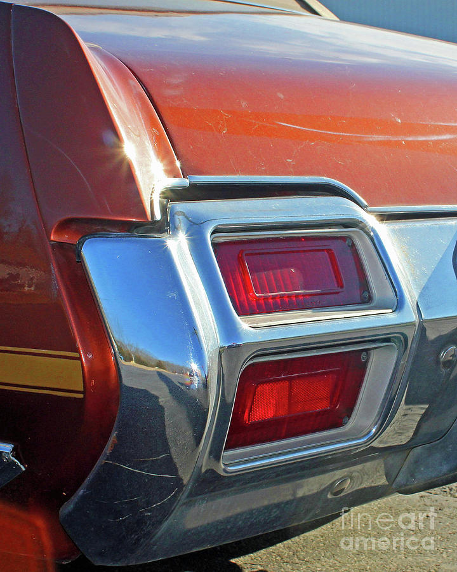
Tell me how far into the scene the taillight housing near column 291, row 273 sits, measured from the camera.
111.9 cm
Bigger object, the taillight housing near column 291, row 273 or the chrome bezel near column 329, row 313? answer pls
The chrome bezel
